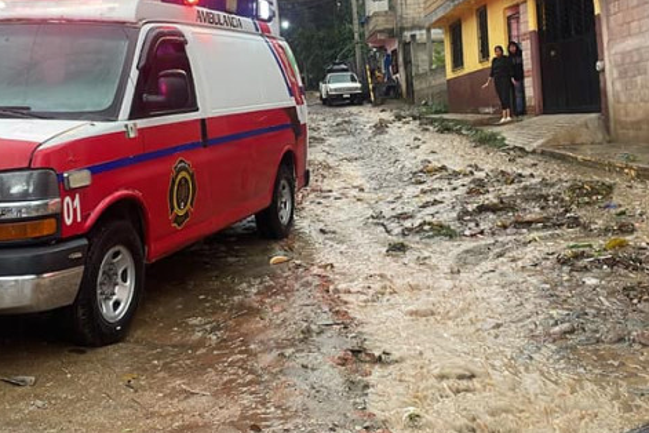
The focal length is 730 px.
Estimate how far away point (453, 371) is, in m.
3.66
